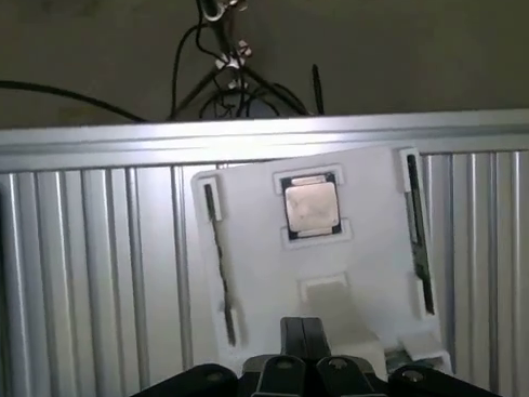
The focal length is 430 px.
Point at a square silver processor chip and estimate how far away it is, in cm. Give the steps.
Location: (311, 196)
Opposite edges: (308, 177), (315, 235)
Size in the image = sqrt((315 - 308)^2 + (235 - 177)^2) = 58 px
Actual size ≈ 4.9 cm
Depth = focal length * actual size / size in the image = 430 * 4.9 / 58 = 36.3 cm
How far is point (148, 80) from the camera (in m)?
1.215
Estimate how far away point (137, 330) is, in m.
0.376
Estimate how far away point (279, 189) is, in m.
0.355
